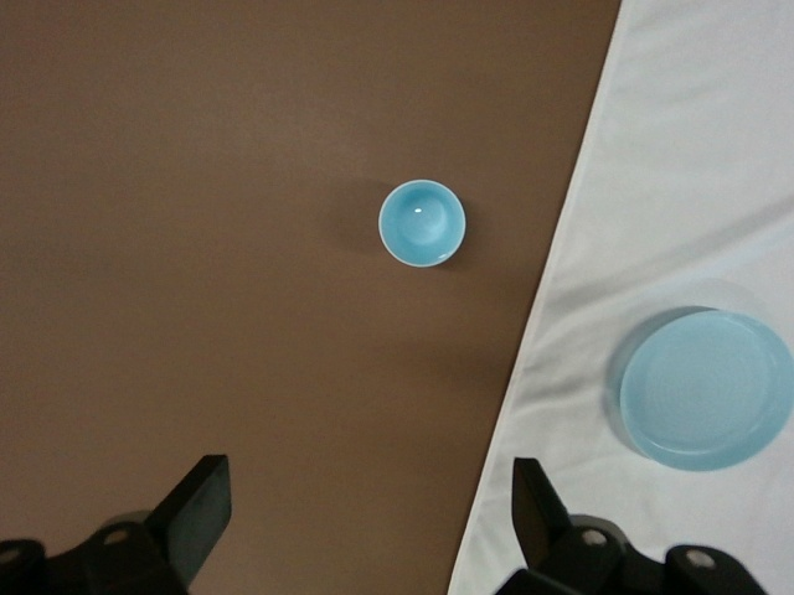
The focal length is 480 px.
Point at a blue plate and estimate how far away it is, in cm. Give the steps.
Position in the image: (707, 389)
Opposite edges: (707, 311), (707, 469)
Size in the image = 469 - 311 = 158 px
True size ~ 18.1 cm
Distance = focal length * true size / size in the image = 480 * 18.1 / 158 = 55.0 cm
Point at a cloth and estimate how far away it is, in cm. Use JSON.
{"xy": [676, 220], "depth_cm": 49.8}
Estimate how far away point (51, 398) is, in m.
0.56
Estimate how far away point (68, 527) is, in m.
0.59
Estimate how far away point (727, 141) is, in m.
0.48
